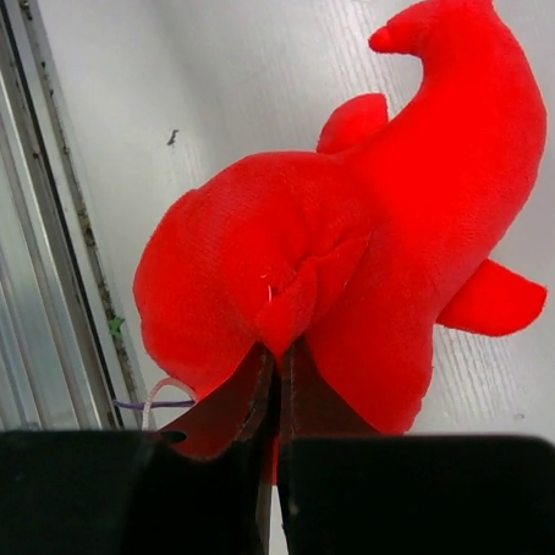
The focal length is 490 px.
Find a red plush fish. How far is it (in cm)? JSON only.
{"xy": [352, 243], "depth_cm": 14.0}
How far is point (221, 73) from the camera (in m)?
0.323
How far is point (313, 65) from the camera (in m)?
0.313
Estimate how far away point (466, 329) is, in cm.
19.2
